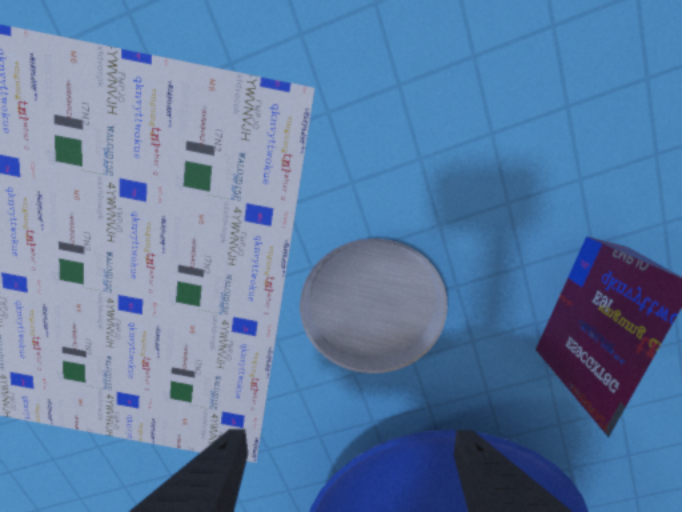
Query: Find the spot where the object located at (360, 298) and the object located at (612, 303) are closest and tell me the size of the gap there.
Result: 5.4 centimetres
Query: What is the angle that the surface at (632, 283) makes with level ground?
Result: 90°
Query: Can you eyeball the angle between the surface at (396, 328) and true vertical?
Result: 90°
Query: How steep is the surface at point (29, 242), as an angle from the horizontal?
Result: 0°
